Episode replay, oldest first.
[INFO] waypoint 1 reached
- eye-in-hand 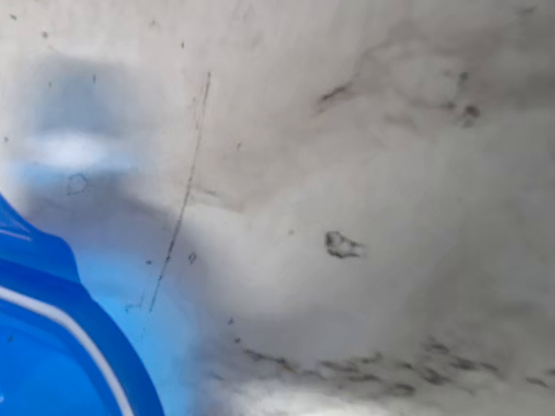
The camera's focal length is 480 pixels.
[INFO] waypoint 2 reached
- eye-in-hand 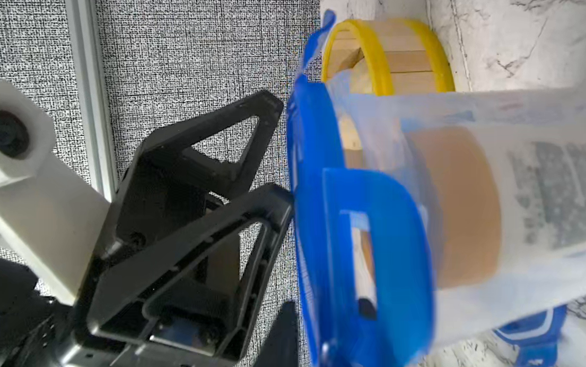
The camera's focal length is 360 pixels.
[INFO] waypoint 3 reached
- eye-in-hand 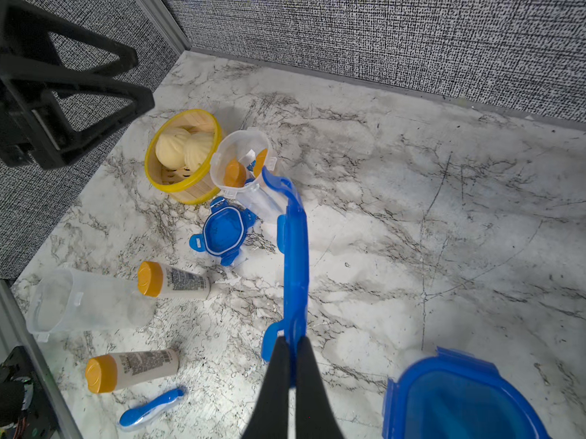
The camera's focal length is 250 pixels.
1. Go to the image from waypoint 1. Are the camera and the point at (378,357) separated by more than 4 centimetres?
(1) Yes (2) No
1
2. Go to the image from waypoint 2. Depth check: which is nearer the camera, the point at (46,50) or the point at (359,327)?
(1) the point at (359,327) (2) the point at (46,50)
1
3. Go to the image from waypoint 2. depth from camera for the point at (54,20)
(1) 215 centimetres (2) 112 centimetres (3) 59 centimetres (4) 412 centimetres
3
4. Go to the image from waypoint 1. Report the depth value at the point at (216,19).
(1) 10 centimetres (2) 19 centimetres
1
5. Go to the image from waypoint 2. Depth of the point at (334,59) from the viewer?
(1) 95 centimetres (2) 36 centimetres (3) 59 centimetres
2
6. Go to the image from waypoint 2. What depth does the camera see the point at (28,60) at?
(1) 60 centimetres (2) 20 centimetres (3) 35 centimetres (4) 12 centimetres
1
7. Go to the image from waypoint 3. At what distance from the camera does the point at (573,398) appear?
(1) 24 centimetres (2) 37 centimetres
1
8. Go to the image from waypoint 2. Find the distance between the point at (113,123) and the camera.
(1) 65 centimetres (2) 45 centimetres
1
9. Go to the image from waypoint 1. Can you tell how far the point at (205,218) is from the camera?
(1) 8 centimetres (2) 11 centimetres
2
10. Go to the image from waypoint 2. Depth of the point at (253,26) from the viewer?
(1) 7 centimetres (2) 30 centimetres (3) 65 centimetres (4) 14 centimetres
3
